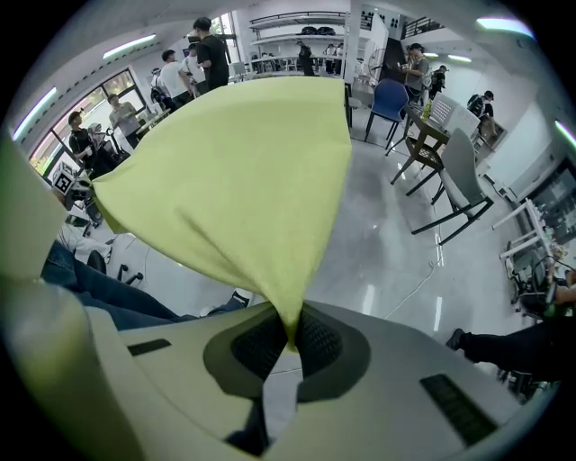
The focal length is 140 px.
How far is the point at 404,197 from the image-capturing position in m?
1.27

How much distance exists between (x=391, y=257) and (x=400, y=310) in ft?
1.48

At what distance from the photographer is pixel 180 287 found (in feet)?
3.22

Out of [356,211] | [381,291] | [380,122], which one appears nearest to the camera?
[381,291]

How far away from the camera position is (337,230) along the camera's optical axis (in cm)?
114.5

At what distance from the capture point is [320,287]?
0.97 m

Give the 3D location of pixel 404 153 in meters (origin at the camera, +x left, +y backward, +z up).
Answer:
(-1.860, -1.646, 1.290)

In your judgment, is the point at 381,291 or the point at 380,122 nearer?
the point at 381,291

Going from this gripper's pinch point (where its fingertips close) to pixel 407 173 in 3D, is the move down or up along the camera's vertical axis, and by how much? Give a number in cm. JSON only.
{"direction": "up", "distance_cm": 86.9}

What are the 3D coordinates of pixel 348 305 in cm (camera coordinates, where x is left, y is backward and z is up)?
(-43.4, -89.6, -53.5)

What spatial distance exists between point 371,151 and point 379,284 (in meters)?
1.78

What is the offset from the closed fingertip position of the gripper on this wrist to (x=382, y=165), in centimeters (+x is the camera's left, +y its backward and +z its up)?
(-123.9, -139.4, 95.1)

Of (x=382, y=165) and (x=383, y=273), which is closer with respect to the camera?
(x=383, y=273)

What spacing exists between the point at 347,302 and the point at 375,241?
1.865 feet

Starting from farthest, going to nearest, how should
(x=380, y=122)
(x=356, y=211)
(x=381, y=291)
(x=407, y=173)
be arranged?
(x=380, y=122) → (x=407, y=173) → (x=356, y=211) → (x=381, y=291)

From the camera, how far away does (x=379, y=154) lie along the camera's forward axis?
5.260ft

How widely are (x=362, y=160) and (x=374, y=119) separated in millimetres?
1912

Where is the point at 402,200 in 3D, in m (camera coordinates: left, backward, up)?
(-1.262, -1.256, 0.366)

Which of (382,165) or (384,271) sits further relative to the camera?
(382,165)

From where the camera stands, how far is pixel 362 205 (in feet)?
4.07

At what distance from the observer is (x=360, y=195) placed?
50.86 inches

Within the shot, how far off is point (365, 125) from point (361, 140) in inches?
28.35

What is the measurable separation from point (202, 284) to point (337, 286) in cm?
110.0

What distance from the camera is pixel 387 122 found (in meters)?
2.15

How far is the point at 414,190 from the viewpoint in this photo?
1171 millimetres

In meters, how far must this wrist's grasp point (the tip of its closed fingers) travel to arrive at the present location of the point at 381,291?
1.16
